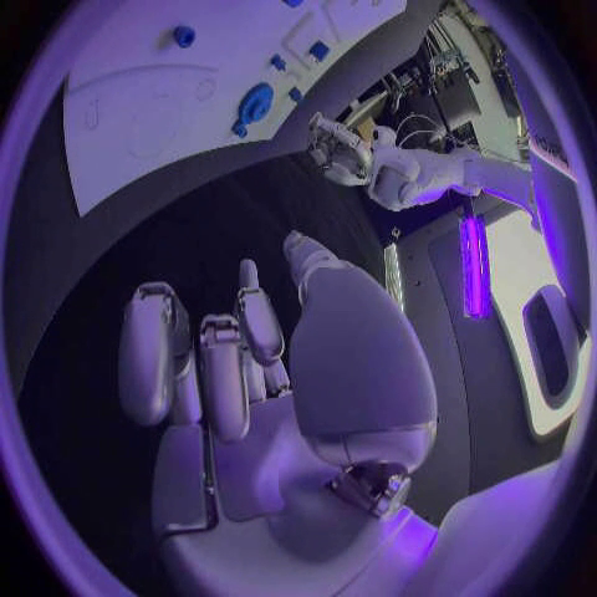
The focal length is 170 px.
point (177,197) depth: 24.3cm
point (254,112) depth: 18.4cm
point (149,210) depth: 20.0cm
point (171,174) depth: 19.1cm
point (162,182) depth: 18.4cm
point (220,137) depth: 20.4cm
